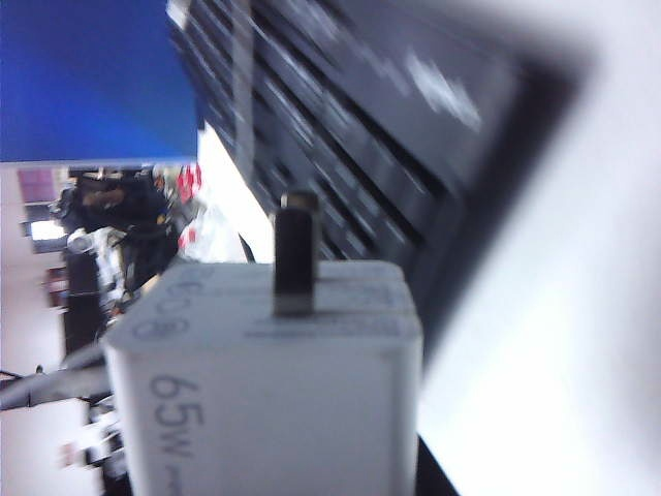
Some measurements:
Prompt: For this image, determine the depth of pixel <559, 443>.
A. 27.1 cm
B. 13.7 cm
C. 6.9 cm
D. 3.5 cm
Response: B

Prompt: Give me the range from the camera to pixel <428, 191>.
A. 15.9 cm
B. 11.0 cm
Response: A

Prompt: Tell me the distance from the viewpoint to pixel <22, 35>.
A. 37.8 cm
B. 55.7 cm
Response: B

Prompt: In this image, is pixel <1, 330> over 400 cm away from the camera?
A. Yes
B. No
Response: B

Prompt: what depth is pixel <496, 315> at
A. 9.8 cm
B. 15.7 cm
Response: B

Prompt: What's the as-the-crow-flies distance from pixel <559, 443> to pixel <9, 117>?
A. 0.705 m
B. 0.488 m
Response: A

